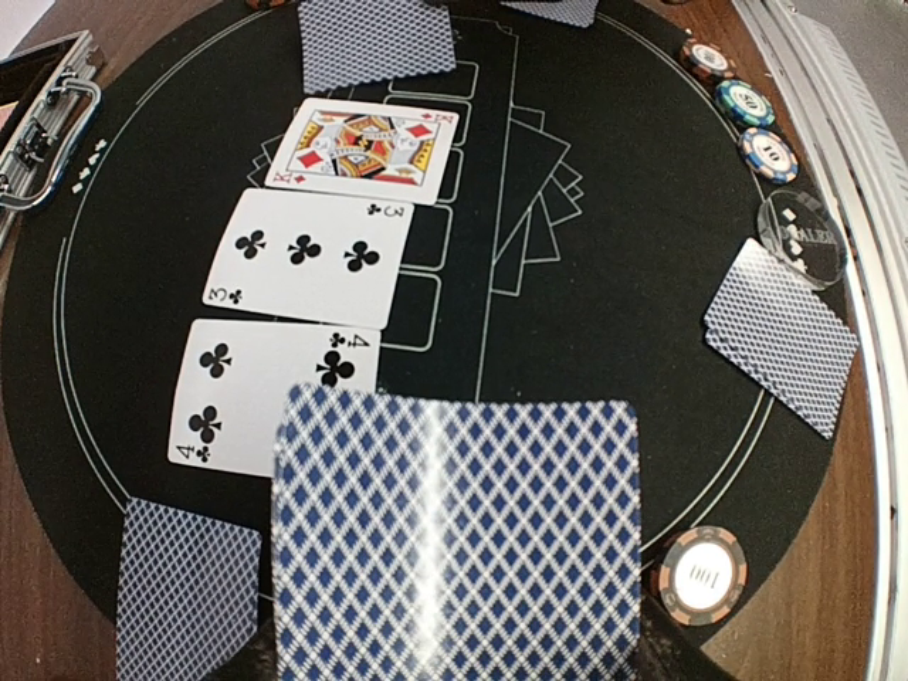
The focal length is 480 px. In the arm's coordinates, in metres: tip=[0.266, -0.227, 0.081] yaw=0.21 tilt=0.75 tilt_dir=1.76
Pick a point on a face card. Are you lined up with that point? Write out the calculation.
Face card: pixel (342, 148)
Spot straight below the gripper: (471, 602)
Error right in the image ≈ -0.063 m
Error up in the image ≈ 0.184 m
Image right, in the arm's axes = (cos(yaw), sin(yaw)) = (cos(0.21), sin(0.21)) = (0.978, 0.208)
Image up, in the arm's axes = (-sin(yaw), cos(yaw)) = (-0.208, 0.978)
Move = error right × image right + error up × image up = -0.063 × (0.978, 0.208) + 0.184 × (-0.208, 0.978) = (-0.100, 0.167) m
New position = tip + move = (0.266, -0.227) + (-0.100, 0.167) = (0.166, -0.060) m
Distance to move = √((-0.100)² + 0.167²) = 0.195 m
Lined up (within 0.02 m)? 0.195 ≥ 0.02, so no
